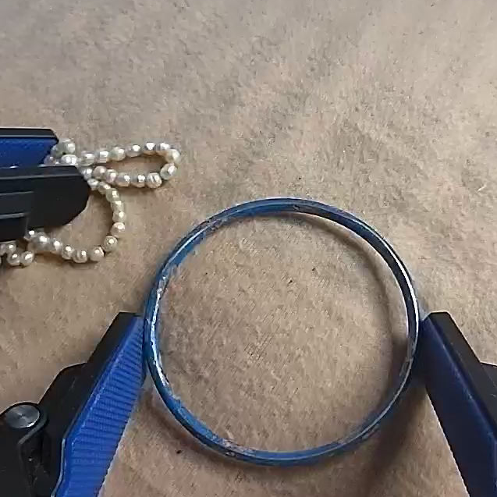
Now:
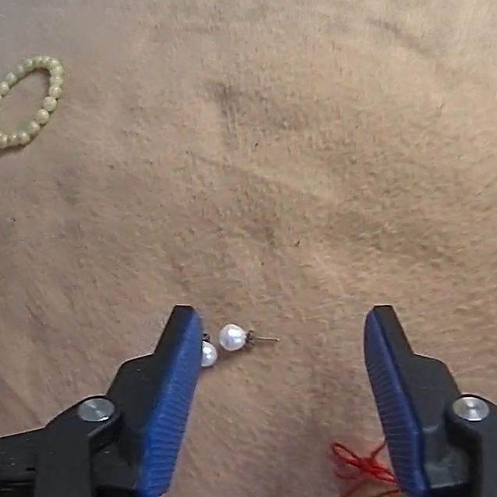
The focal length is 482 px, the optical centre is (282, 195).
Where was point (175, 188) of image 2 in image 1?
hidden
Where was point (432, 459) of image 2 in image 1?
on the gripper
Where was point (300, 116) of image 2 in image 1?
[255, 425]
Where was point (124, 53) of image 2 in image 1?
hidden
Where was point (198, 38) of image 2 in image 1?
[119, 200]
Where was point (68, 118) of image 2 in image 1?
out of view
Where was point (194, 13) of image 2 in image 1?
[124, 146]
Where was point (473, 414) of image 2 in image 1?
on the gripper
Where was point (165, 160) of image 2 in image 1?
hidden
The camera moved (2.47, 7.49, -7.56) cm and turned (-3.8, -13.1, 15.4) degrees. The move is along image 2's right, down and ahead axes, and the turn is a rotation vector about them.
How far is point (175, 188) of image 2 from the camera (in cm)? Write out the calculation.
Same point in image 1: hidden, so can't triangulate
Estimated depth ≈ 18.6 cm
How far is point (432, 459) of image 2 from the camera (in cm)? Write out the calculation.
Same point in image 1: it moves with the camera, so can't triangulate
Estimated depth ≈ 6.8 cm
